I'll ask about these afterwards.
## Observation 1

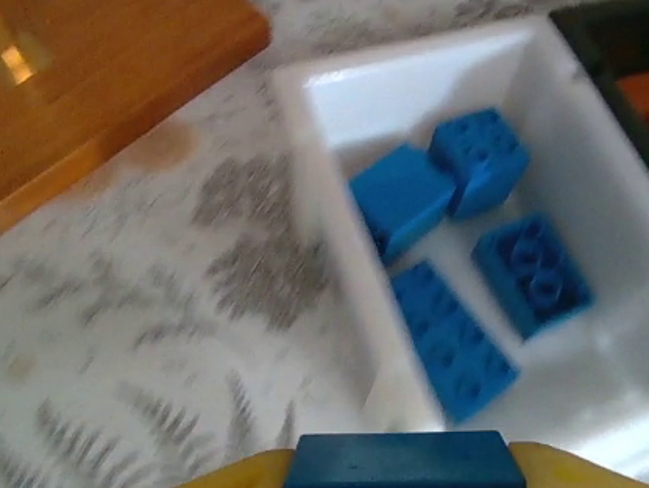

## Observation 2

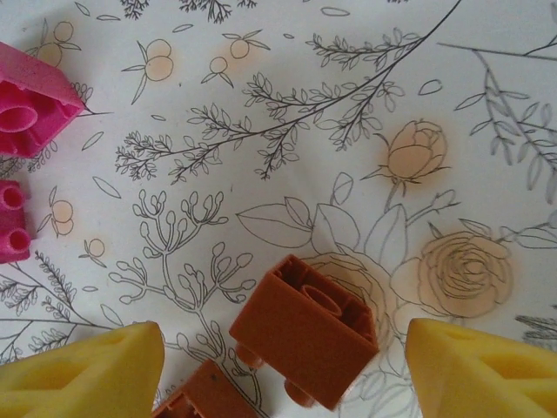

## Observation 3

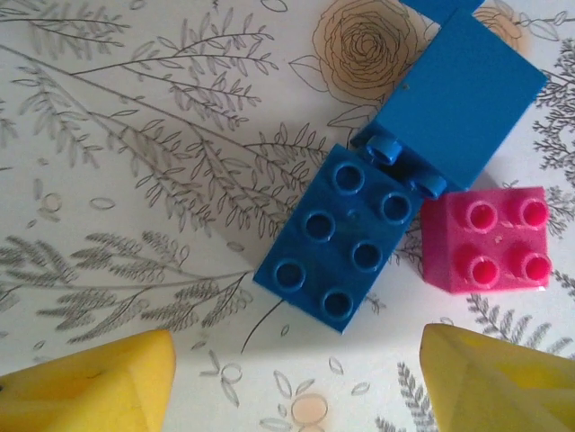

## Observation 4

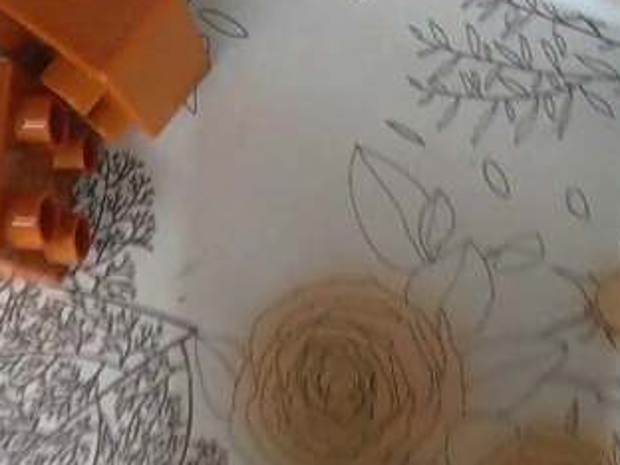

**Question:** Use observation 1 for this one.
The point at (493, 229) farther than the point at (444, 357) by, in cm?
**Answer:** 4.7 cm

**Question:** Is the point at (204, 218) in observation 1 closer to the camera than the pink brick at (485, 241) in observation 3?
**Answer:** no

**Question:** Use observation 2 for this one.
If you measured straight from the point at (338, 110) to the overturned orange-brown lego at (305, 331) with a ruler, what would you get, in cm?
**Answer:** 6.8 cm

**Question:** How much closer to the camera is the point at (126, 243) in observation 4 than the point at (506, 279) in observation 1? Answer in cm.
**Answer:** 10.9 cm

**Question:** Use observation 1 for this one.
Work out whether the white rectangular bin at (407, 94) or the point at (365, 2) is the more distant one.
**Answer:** the point at (365, 2)

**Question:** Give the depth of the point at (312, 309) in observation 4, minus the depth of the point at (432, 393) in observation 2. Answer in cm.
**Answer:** 6.2 cm

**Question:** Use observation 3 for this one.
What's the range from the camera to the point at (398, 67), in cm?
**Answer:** 12.3 cm

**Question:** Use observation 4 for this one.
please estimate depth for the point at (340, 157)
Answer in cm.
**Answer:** 14.8 cm

